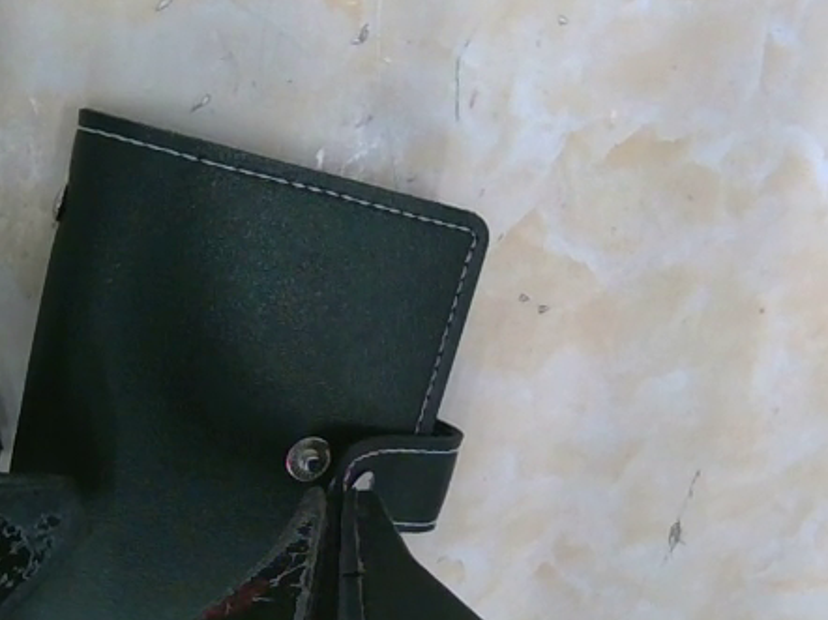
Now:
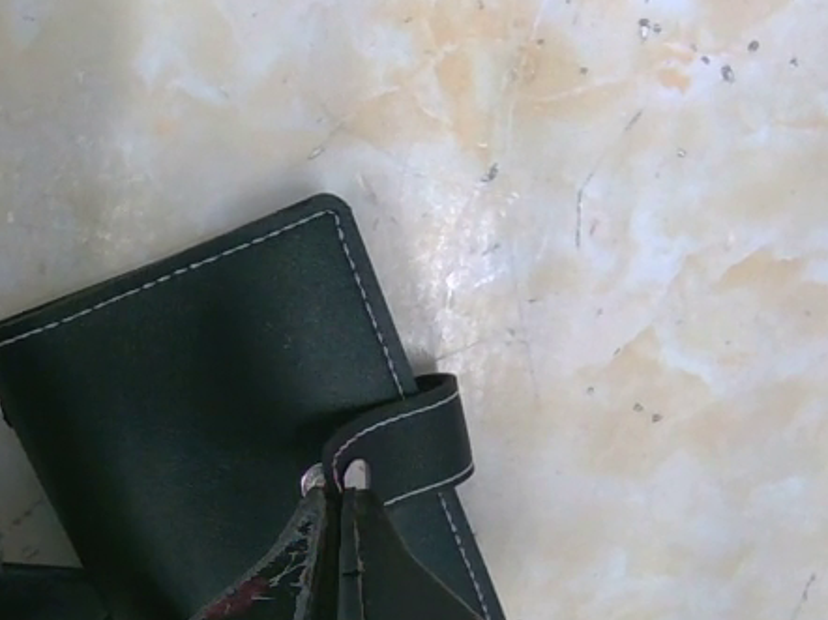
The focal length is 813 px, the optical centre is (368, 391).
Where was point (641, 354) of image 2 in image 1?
[526, 240]
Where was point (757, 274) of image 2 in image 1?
[641, 155]
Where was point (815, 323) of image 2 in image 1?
[698, 208]
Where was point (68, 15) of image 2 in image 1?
out of view
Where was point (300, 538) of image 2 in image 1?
on the gripper
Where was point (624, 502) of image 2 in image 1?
[512, 400]
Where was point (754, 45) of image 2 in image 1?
out of view
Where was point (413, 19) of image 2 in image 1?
out of view
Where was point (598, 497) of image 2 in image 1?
[485, 394]
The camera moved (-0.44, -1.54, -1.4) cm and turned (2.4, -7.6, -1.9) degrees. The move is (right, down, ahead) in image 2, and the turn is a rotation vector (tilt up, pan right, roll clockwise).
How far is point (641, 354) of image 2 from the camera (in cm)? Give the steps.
Same point in image 1: (526, 240)
Lens distortion: small
With the camera's turn undone = (526, 240) rotated by (-2.4, 7.6, 1.9) degrees = (645, 278)
Disparity in y = 278 − 354 = -76 px
Pixels from centre = 278 − 391 = -113 px
Depth = (focal length × move down − pixels from centre × move ahead) ÷ disparity = (813 × (-1.54) − (-113) × (-1.4)) ÷ (-76) = (-1252.02 − 158.2) ÷ (-76) = -1410.22 ÷ (-76) = 18.6 cm
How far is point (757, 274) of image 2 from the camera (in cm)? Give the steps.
Same point in image 1: (641, 155)
Lens distortion: small
With the camera's turn undone = (641, 155) rotated by (-2.4, 7.6, 1.9) degrees = (771, 191)
Disparity in y = 191 − 274 = -83 px
Pixels from centre = 191 − 391 = -200 px
Depth = (focal length × move down − pixels from centre × move ahead) ÷ disparity = (813 × (-1.54) − (-200) × (-1.4)) ÷ (-83) = (-1252.02 − 280) ÷ (-83) = -1532.02 ÷ (-83) = 18.5 cm
